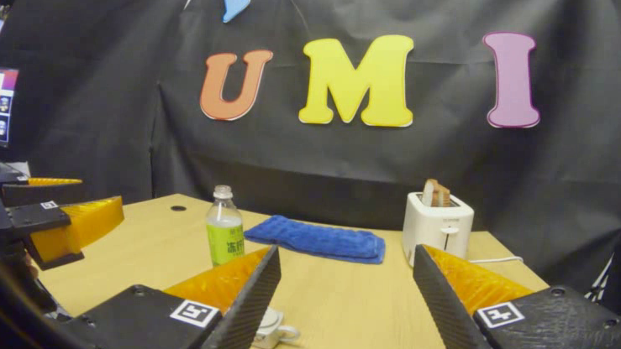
Q1. Could you work out the distance between the surface at (379, 315) and the small white teapot near (271, 328)?
A1. Just about 20.4cm.

Q2. If you measured from the camera, would the surface at (444, 77) or the small white teapot near (271, 328) be closer?
A2. It looks like the small white teapot near (271, 328) is nearer.

Q3. Find the distance between the surface at (461, 203) and the surface at (216, 227).
A3. Roughly 51.7cm in a straight line.

Q4. Given the surface at (461, 203) and the surface at (216, 227), return the one closer to the camera.
A4. Closer: the surface at (216, 227)

Q5. Range to the surface at (345, 75)?
A5. It's about 79.6cm away.

Q6. camera to the surface at (205, 154) distance pls
A6. 105.4cm from the camera.

